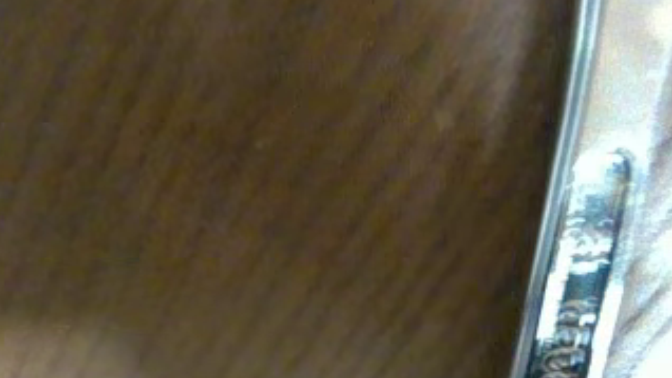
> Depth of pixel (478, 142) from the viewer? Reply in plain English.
Looking through the camera, pixel (478, 142) is about 8.2 cm away.
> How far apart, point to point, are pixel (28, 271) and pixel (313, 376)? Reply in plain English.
Pixel (313, 376) lies at a distance from pixel (28, 271) of about 4.1 cm.
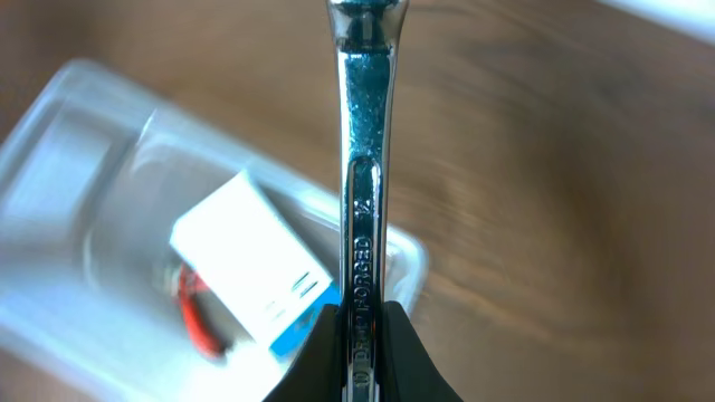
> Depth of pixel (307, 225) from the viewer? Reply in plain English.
Looking through the camera, pixel (307, 225) is about 35.0 cm away.
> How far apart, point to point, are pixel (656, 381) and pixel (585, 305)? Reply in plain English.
Pixel (585, 305) lies at a distance from pixel (656, 381) of about 8.7 cm.
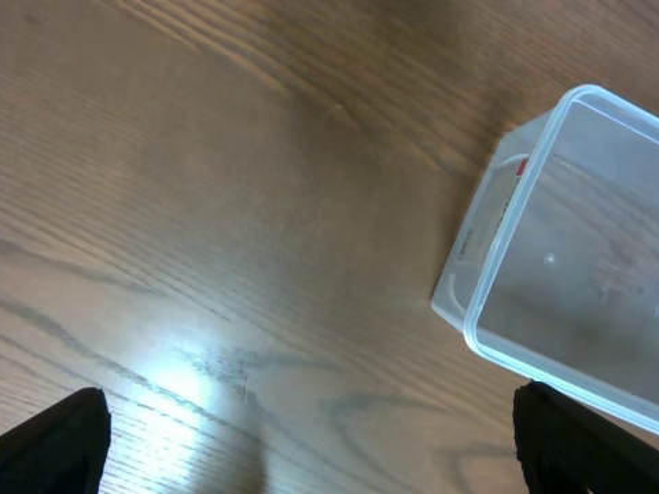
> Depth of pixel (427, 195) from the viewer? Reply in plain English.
Looking through the camera, pixel (427, 195) is about 36.4 cm away.
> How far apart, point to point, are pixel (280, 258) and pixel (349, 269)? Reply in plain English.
Pixel (349, 269) lies at a distance from pixel (280, 258) of about 5.5 cm.
